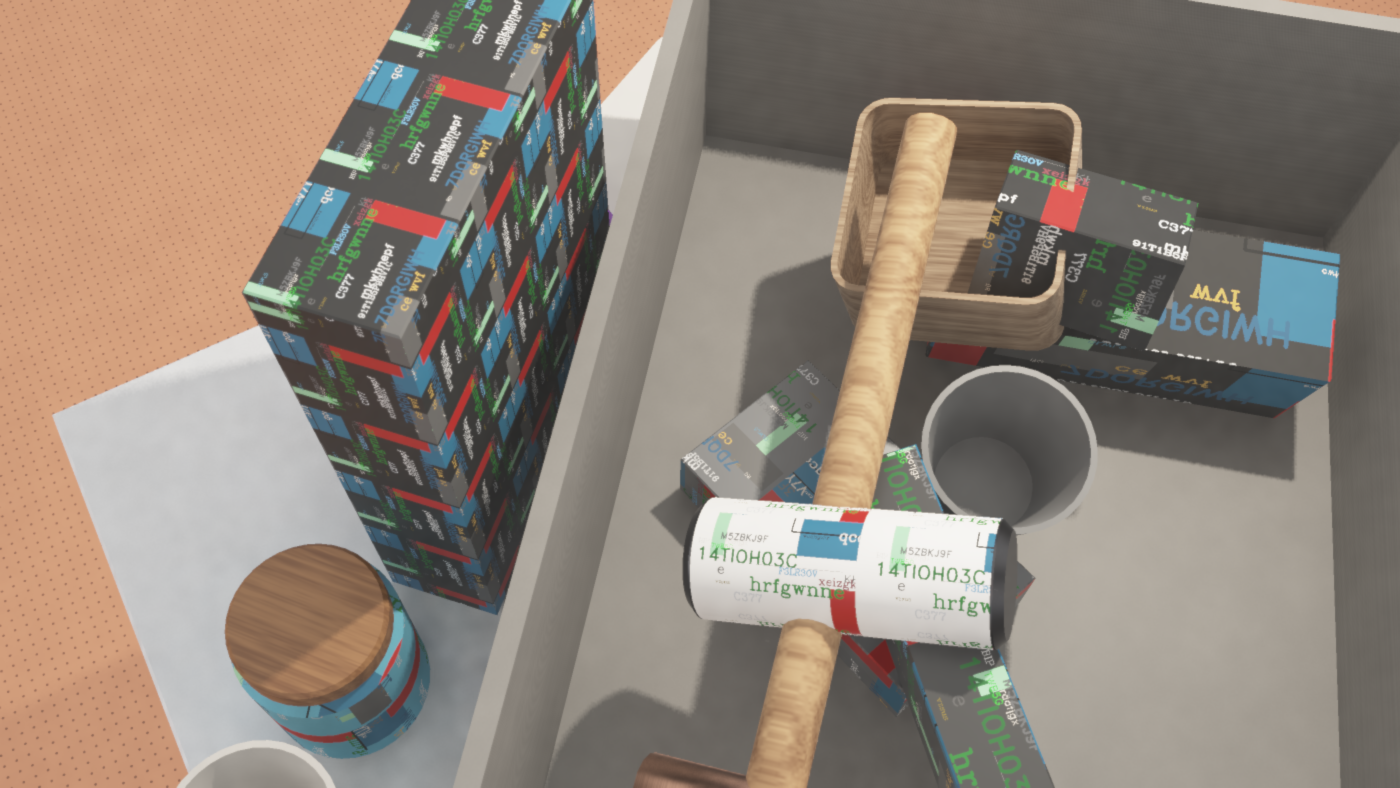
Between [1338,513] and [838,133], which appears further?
[838,133]

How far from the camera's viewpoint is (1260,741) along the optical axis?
0.665 meters

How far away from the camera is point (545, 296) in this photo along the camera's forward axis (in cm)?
60.7

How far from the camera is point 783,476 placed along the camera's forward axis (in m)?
0.687

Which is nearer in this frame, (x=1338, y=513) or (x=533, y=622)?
(x=533, y=622)

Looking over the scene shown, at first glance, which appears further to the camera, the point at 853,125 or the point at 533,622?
the point at 853,125

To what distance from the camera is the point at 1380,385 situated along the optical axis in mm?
692

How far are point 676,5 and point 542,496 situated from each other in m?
0.272

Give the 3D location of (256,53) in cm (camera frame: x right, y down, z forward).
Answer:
(-55.1, -42.3, 166.6)

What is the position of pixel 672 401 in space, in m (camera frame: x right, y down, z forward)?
(-0.015, 0.004, 0.750)

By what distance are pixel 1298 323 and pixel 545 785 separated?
44.6 cm

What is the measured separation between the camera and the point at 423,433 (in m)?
0.511

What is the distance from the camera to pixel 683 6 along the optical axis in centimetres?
66.7

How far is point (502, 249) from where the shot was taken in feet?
1.725

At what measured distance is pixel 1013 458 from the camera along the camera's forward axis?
0.680m

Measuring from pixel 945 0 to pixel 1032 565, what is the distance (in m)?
0.301

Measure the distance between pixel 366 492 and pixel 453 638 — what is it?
127 millimetres
